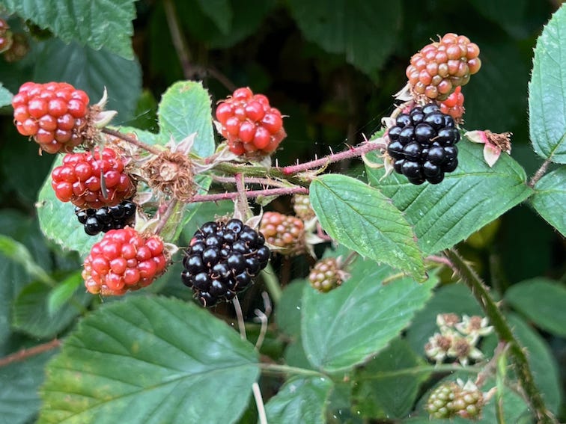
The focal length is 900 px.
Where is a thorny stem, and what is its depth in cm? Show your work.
Position in the image: (249, 194)
Edge pixels: (191, 199), (308, 190)
Apparent size = sqrt((308 - 191)^2 + (199 - 190)^2) = 117 px
Physical size ≈ 2.8 cm
Depth = focal length * physical size / apparent size = 900 * 2.8 / 117 = 21.5 cm
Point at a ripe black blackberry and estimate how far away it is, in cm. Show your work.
Position in the image: (223, 260)
Edge pixels: (192, 290), (254, 230)
Apparent size = sqrt((254 - 192)^2 + (290 - 230)^2) = 86 px
Physical size ≈ 1.9 cm
Depth = focal length * physical size / apparent size = 900 * 1.9 / 86 = 19.9 cm
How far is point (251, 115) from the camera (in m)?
0.20
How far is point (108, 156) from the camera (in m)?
0.20
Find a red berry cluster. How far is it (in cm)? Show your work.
Position in the image: (123, 262)
Edge pixels: (83, 278), (163, 247)
Apparent size = sqrt((163 - 83)^2 + (278 - 247)^2) = 86 px
Physical size ≈ 1.9 cm
Depth = focal length * physical size / apparent size = 900 * 1.9 / 86 = 19.9 cm
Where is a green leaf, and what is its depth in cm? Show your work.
Position in the image: (456, 197)
Edge pixels: (399, 209), (525, 182)
Apparent size = sqrt((525 - 399)^2 + (209 - 182)^2) = 129 px
Physical size ≈ 3.2 cm
Depth = focal length * physical size / apparent size = 900 * 3.2 / 129 = 22.3 cm
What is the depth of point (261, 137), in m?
0.20
